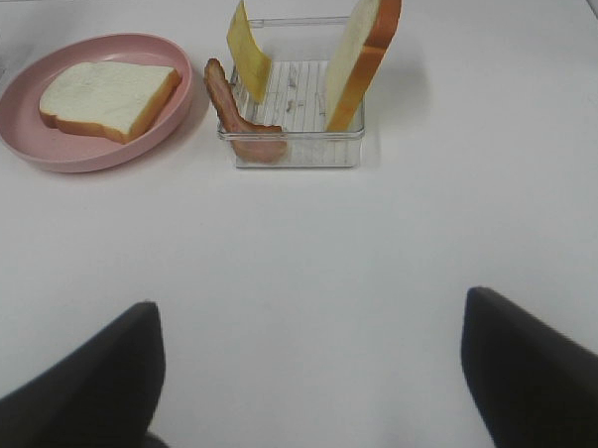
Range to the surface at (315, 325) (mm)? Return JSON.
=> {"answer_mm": 375}
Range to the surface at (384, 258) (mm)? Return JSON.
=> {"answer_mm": 406}
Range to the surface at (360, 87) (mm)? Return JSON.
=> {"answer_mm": 437}
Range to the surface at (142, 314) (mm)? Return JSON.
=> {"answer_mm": 108}
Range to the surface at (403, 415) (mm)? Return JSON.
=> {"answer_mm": 332}
